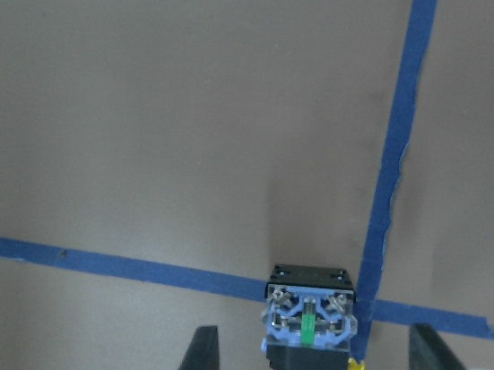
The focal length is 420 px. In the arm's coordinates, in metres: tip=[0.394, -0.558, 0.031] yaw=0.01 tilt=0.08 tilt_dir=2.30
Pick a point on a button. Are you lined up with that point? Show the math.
Button: at (308, 322)
Going straight down, the gripper lands at: (312, 343)
Gap right in the image ≈ -0.002 m
Gap up in the image ≈ 0.008 m
Image right, in the arm's axes = (cos(yaw), sin(yaw)) = (cos(0.01), sin(0.01)) = (1.000, 0.010)
Image up, in the arm's axes = (-sin(yaw), cos(yaw)) = (-0.010, 1.000)
Move = gap right × image right + gap up × image up = -0.002 × (1.000, 0.010) + 0.008 × (-0.010, 1.000) = (-0.002, 0.008) m
Target = tip + move = (0.394, -0.558) + (-0.002, 0.008) = (0.392, -0.550) m
Length of the move = √((-0.002)² + 0.008²) = 0.008 m
Lined up (within 0.02 m)? 0.008 < 0.02, so yes
